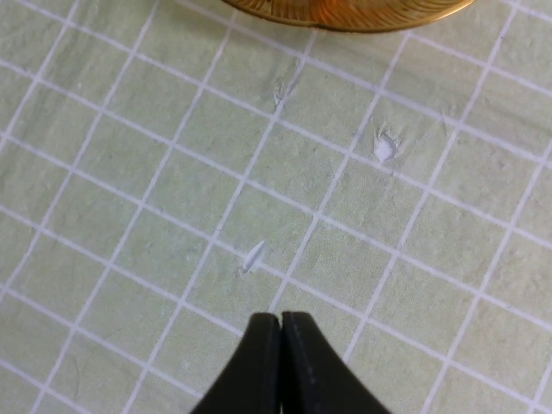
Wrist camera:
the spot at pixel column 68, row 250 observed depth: 30.6 cm.
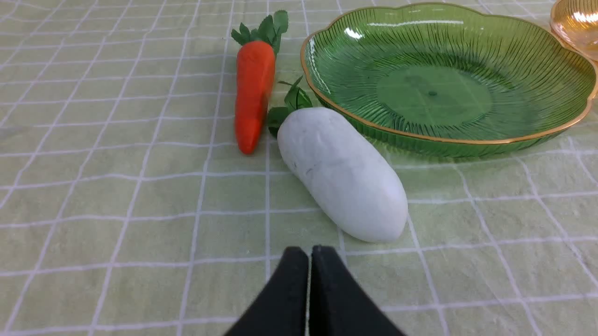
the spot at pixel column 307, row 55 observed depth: 38.6 cm.
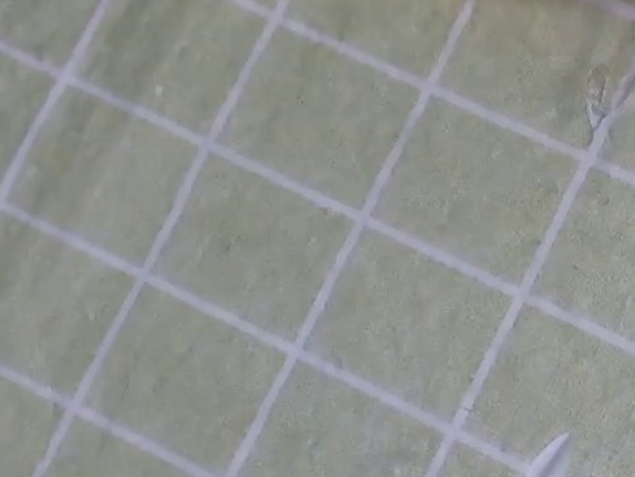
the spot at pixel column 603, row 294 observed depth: 29.5 cm.
